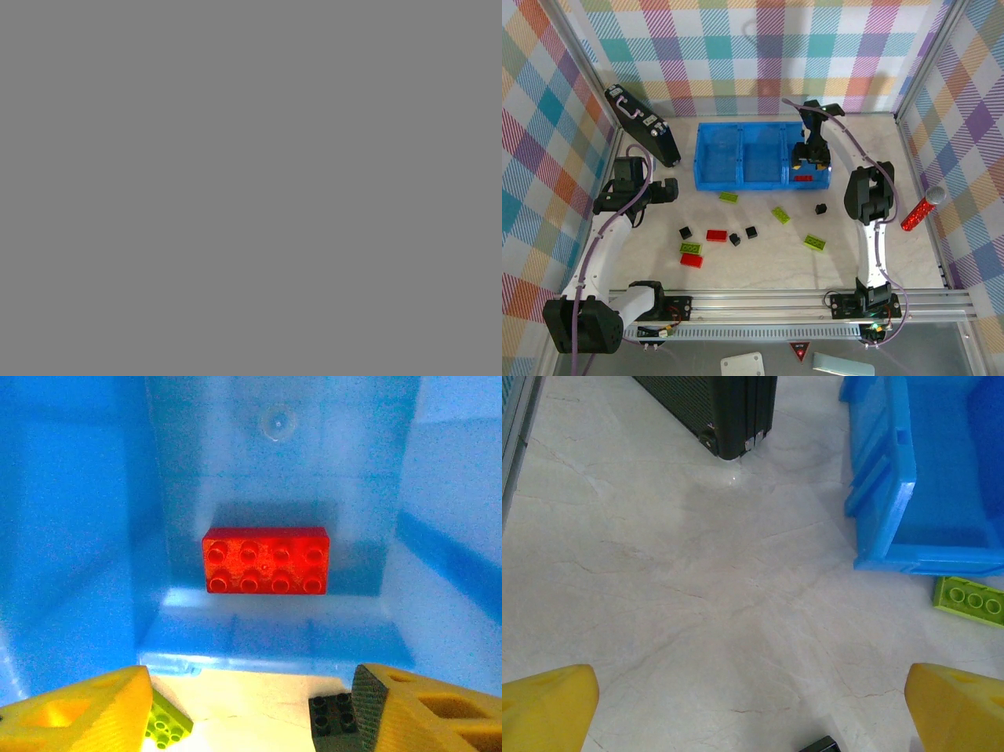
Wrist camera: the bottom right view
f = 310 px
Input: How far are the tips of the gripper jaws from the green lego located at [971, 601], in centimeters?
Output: ~26.7cm
